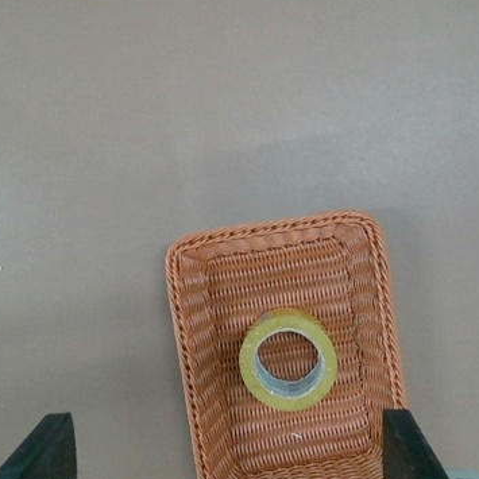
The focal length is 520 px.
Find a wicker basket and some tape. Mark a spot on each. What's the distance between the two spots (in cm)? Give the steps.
Wicker basket: pixel (274, 464), depth ≈ 63.8 cm
Tape: pixel (282, 396), depth ≈ 60.3 cm
Difference across the image ≈ 9.6 cm
Depth difference = 63.8 - 60.3 = 3.5 cm
Total distance = sqrt(difference across the image^2 + depth difference^2) = sqrt(9.6^2 + 3.5^2) = 10.2 cm
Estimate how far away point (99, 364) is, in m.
0.638
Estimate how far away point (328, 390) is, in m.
0.588
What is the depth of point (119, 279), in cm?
63.3
